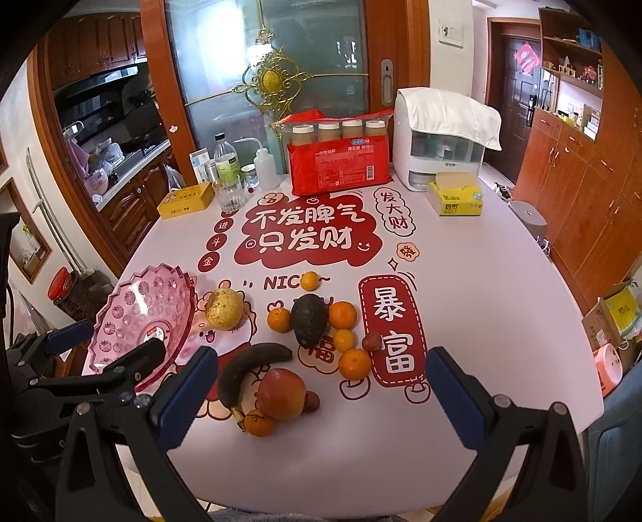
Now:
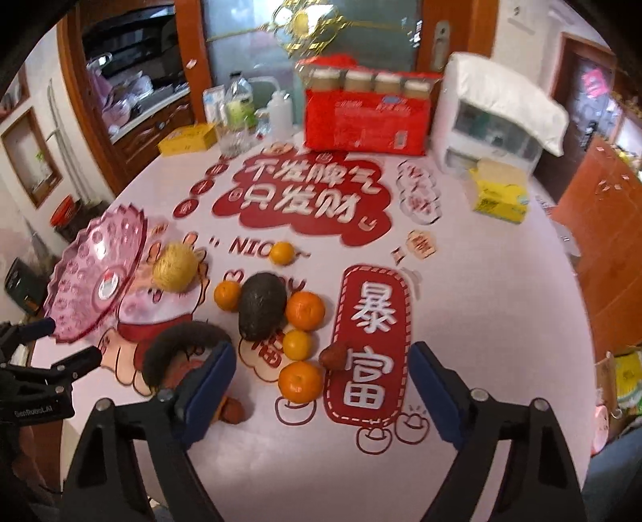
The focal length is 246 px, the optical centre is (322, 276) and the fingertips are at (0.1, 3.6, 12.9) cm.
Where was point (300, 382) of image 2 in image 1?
[356, 362]
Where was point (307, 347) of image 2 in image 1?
[352, 340]
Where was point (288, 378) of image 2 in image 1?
[347, 362]
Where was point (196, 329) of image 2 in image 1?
[261, 348]
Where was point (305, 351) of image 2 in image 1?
[351, 342]
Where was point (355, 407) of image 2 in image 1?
[397, 373]
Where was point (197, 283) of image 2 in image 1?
[245, 318]
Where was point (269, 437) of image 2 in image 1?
[344, 411]
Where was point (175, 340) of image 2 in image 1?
[245, 363]
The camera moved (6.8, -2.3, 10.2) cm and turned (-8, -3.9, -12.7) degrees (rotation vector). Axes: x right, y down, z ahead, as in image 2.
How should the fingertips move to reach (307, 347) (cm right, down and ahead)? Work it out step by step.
Match in image 1: (352, 340)
Lens distortion: small
Without the rotation = (352, 340) rotated by (8, 3.9, 12.7) degrees = (357, 312)
Disparity in x = 357 - 307 = 50 px
Pixels from centre = 357 - 322 = 35 px
Depth = (focal length × move right - pixels from centre × move ahead) / disparity = (246 × 6.8 - 35 × 10.2) / 50 = (1672.8 - 357) / 50 = 1315.8 / 50 = 26.3 cm
Right of the camera ≈ -1.6 cm
Down from the camera ≈ 7.8 cm
From the fingertips = (right, down, depth) - fingertips = (-1.6, 7.8, 26.3) - (0.1, 3.6, 12.9) = (-1.7, 4.2, 13.4) cm
Between the fingers? no
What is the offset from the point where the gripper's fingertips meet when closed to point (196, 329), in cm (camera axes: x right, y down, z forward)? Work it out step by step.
Match in image 1: (261, 348)
Lens distortion: too large to triangulate
Depth ≈ 25.8 cm
Right of the camera ≈ -14.8 cm
Down from the camera ≈ 6.2 cm
From the fingertips = (right, down, depth) - fingertips = (-14.8, 6.2, 25.8) - (0.1, 3.6, 12.9) = (-14.9, 2.6, 12.9) cm
Between the fingers? no
